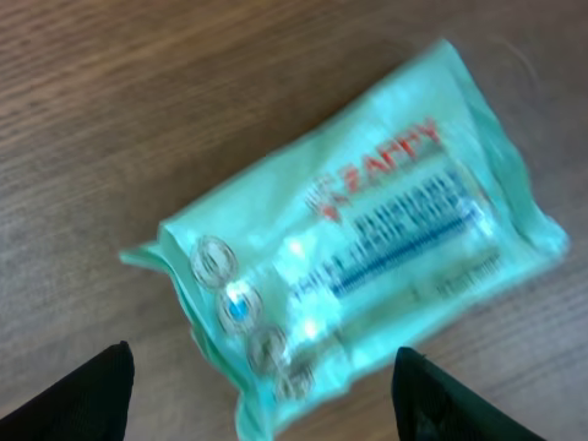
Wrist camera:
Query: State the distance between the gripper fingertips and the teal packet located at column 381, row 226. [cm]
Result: 5.4 cm
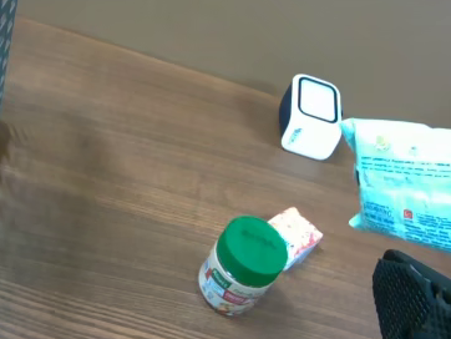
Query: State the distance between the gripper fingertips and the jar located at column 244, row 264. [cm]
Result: 29.4 cm
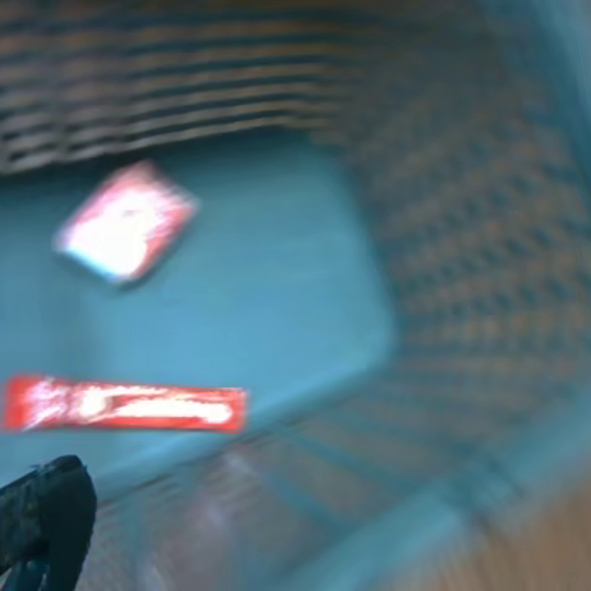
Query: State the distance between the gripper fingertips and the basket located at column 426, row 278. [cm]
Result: 33.5 cm
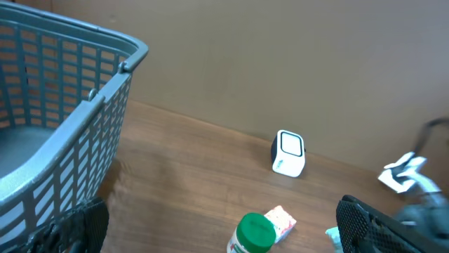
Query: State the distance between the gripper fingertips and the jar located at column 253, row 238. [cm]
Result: 32.0 cm
